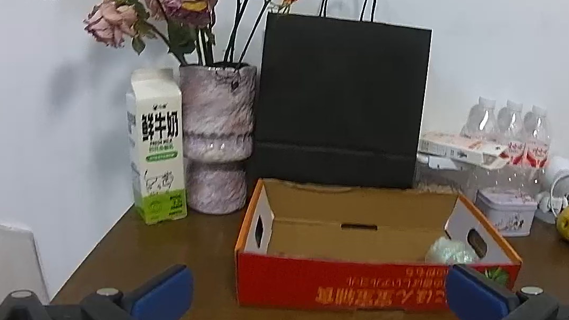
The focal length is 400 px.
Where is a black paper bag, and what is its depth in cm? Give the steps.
Pixel: (341, 94)
Endpoints: (330, 183), (350, 20)
Apparent size = sqrt((350 - 330)^2 + (183 - 20)^2) = 164 px
Actual size ≈ 25.5 cm
Depth = focal length * actual size / apparent size = 400 * 25.5 / 164 = 62.2 cm
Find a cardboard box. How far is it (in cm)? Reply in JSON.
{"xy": [311, 246], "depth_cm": 57.2}
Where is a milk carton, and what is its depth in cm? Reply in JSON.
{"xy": [155, 131], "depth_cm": 54.6}
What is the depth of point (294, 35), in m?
0.57
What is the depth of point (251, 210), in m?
0.50
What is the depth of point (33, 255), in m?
0.78
